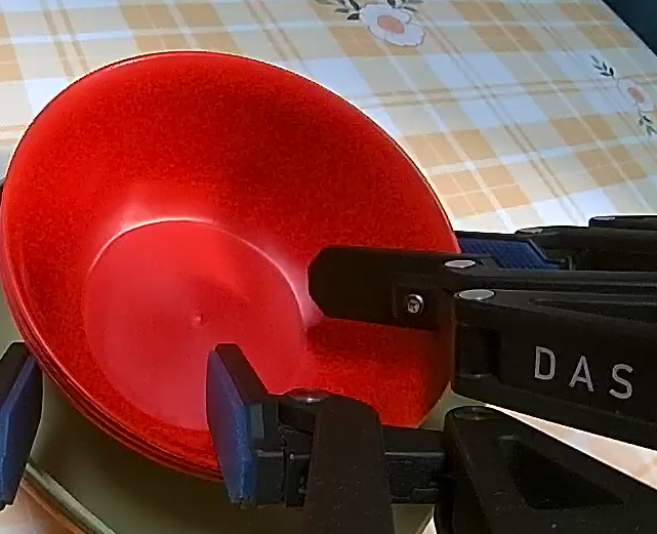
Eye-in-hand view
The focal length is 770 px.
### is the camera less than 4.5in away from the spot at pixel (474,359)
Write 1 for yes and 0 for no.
0

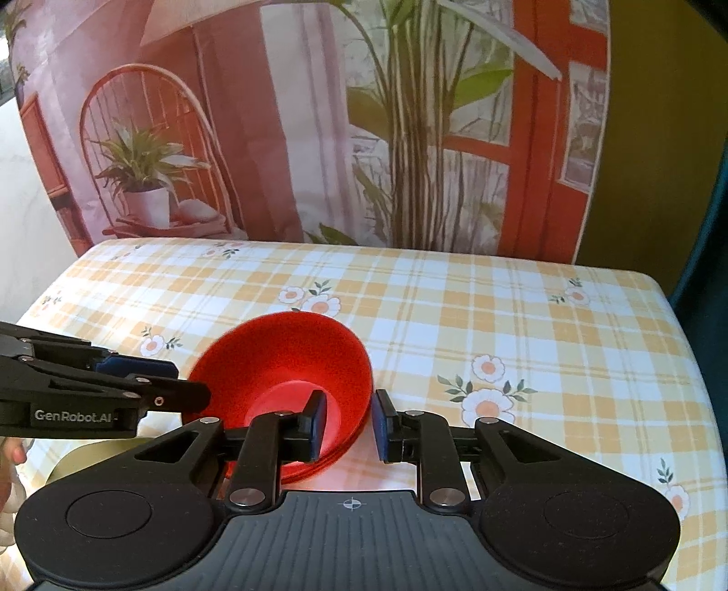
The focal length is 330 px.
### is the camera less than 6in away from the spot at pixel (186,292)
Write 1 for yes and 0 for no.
0

